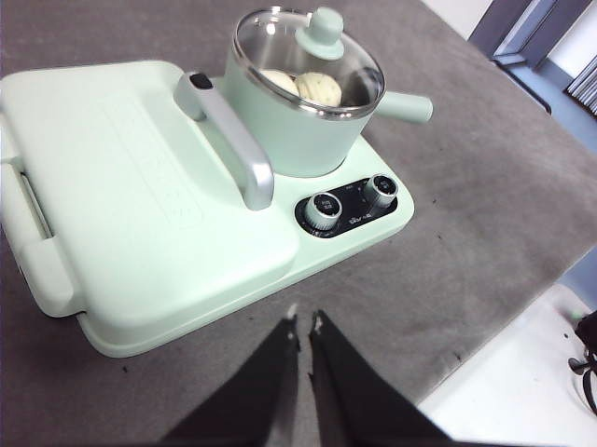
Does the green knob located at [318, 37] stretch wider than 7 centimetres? no
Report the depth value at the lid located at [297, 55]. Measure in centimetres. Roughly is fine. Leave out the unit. 40
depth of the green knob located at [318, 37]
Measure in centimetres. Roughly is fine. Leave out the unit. 38
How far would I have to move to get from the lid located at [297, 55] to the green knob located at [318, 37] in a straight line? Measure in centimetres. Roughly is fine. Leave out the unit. 3
